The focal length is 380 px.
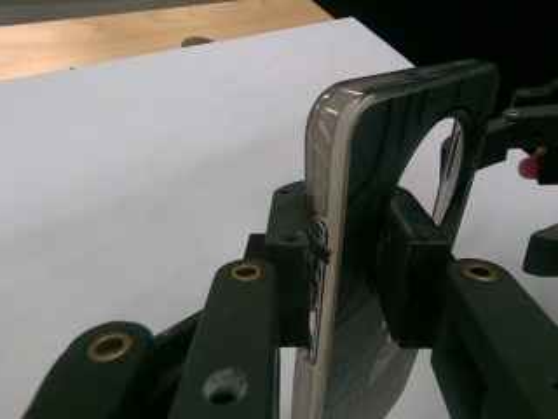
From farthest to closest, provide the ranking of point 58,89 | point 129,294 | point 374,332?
point 58,89
point 129,294
point 374,332

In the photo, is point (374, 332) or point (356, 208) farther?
point (374, 332)

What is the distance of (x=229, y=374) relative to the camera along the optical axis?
0.167ft

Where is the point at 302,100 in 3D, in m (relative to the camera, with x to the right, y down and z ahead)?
(0.025, -0.114, 0.394)

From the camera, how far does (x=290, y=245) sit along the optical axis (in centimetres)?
7.8

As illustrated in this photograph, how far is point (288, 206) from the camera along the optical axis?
91 millimetres

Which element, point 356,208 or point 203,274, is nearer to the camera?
point 356,208

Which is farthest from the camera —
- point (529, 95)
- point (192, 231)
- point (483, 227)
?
point (483, 227)

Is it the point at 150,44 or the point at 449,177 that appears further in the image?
the point at 150,44

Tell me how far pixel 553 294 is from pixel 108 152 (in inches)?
15.33

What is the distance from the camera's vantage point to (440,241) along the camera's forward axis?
7.5 centimetres

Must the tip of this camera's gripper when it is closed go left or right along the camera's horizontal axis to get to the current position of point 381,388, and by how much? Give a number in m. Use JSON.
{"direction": "right", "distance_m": 0.022}

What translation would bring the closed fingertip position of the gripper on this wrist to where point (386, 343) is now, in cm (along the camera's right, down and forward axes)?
(1.8, 4.1, 0.9)

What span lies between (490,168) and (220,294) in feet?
1.41

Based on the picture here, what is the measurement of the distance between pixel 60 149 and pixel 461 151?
0.27m

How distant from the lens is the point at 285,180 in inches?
12.58

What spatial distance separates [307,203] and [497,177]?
0.40 m

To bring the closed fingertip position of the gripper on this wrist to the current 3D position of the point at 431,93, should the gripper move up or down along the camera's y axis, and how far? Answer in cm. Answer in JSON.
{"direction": "up", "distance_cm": 2.8}

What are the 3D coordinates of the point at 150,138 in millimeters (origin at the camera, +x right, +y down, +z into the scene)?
(-102, -56, 308)

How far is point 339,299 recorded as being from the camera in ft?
0.28

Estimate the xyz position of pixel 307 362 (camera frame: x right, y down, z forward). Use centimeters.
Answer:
(0.7, 3.9, 9.7)

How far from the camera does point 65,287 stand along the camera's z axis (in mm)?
224

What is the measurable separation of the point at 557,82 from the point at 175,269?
0.807 feet

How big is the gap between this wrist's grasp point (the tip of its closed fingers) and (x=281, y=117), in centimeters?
27.4

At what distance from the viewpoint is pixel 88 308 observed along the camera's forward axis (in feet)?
0.72

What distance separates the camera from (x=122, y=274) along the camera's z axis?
0.24m

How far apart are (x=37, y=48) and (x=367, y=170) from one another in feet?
1.33
